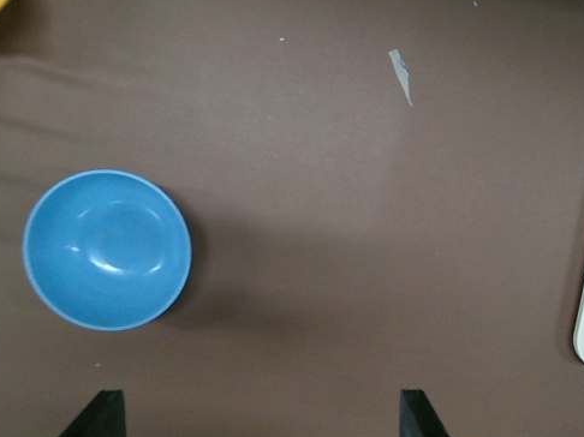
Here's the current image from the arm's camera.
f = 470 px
How wide should I open the fingers to get around the blue bowl?
Answer: 0.133 meters
How far away from the viewer does the blue bowl sit?
Answer: 0.416 meters
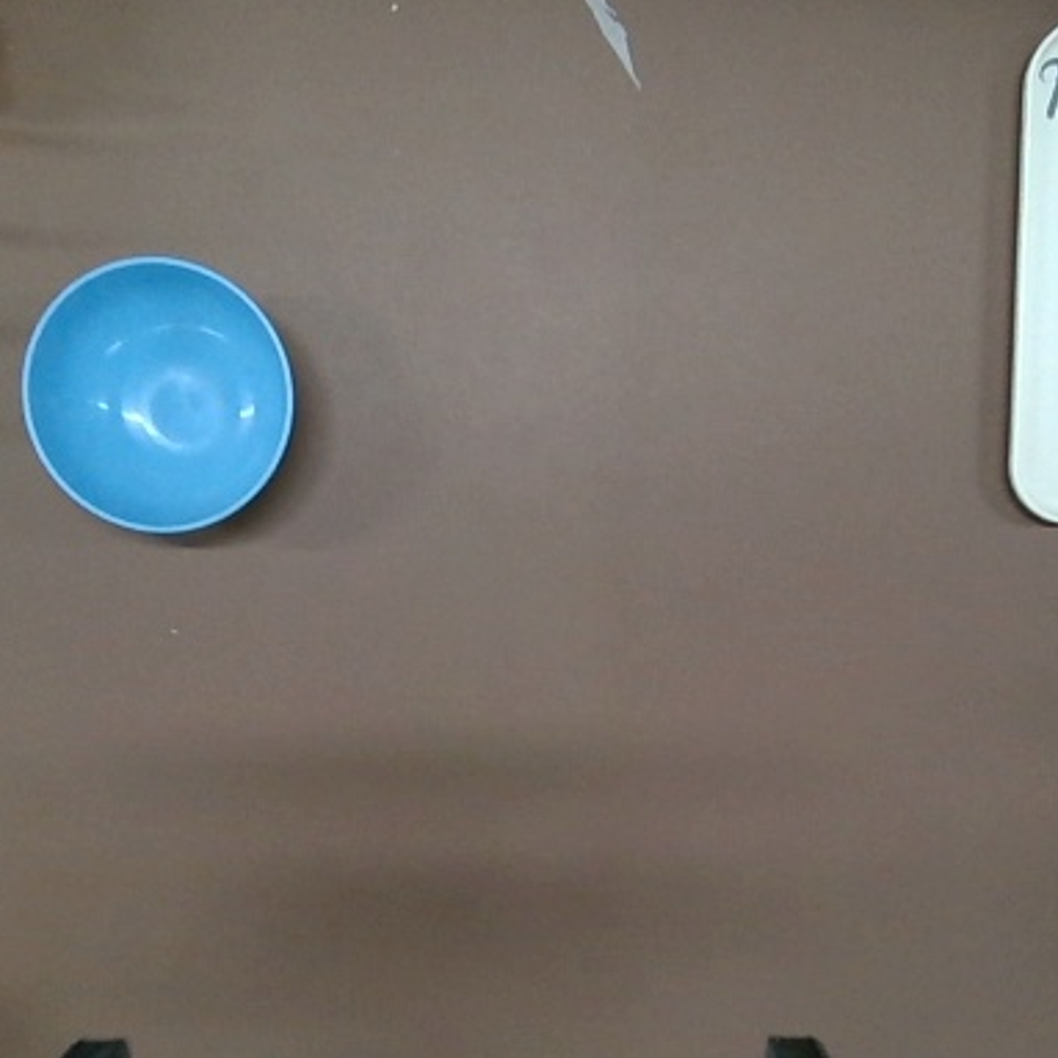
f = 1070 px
How far away from the viewer does the blue bowl sit?
Answer: 0.566 meters
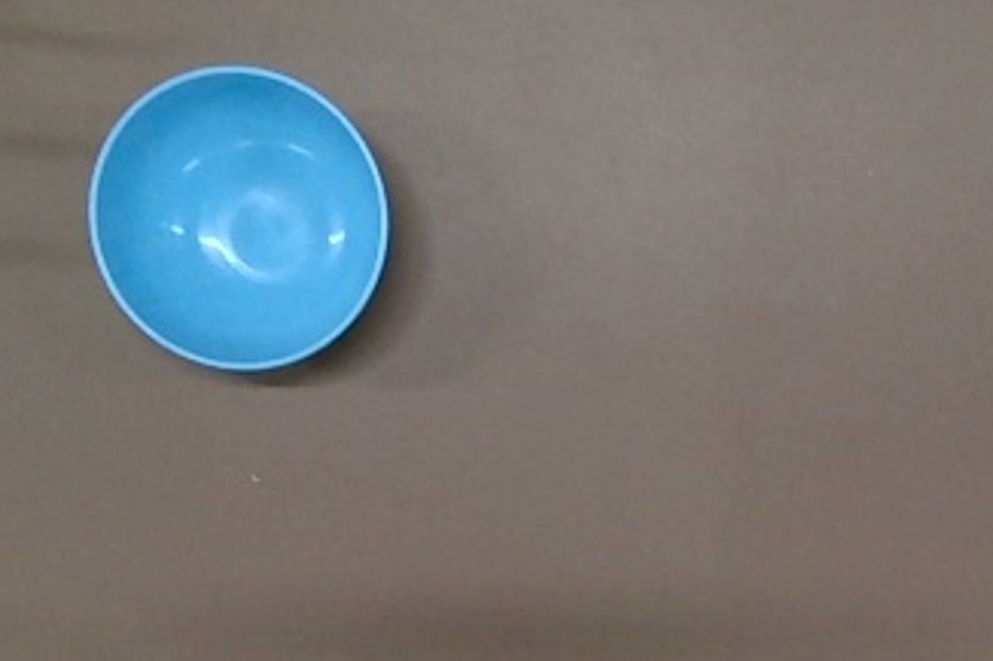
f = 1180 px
How far away from the viewer does the blue bowl sit?
Answer: 0.565 meters
